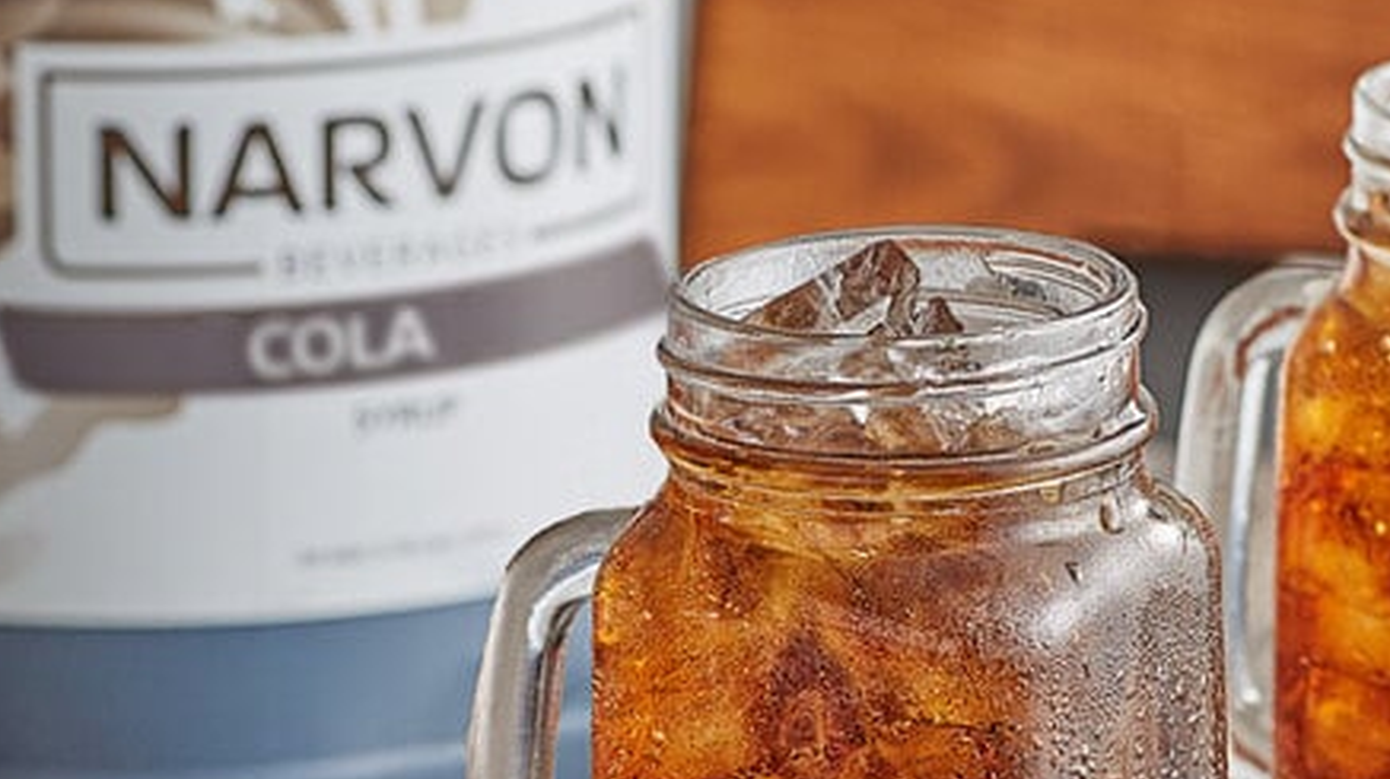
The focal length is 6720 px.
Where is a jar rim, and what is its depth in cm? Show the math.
Location: (908, 348)
Opposite edges: (660, 354), (1137, 348)
Size in the image = √((1137 - 660)² + (354 - 348)²) = 477 px
Physical size ≈ 6.0 cm
Distance = focal length × physical size / size in the image = 6720 × 6.0 / 477 = 84.5 cm
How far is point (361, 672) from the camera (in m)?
1.133
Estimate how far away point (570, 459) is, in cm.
114.1
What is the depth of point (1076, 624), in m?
0.844
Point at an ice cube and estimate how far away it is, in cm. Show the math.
Location: (844, 290)
Opposite edges: (755, 322), (914, 262)
Size in the image = √((914 - 755)² + (322 - 262)²) = 170 px
Physical size ≈ 2.2 cm
Distance = focal length × physical size / size in the image = 6720 × 2.2 / 170 = 87.0 cm
